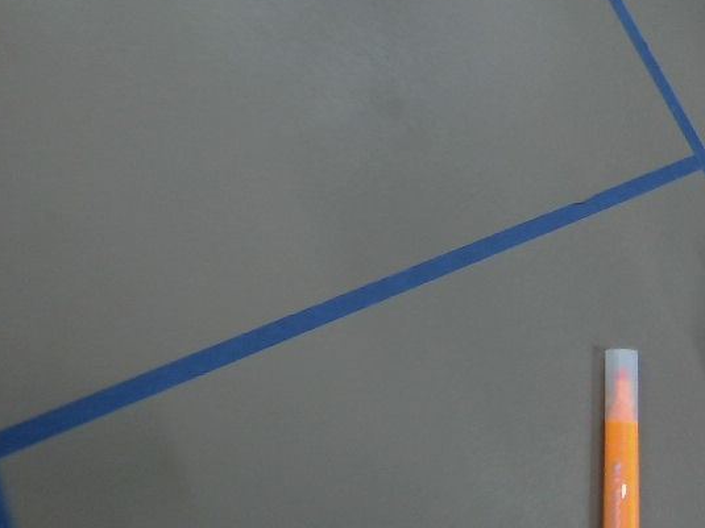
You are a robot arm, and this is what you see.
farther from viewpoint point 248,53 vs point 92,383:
point 248,53
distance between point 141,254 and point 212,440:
87 mm
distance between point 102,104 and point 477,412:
229 mm
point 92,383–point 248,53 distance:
174 mm
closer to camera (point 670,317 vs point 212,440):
point 212,440
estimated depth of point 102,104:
285 mm
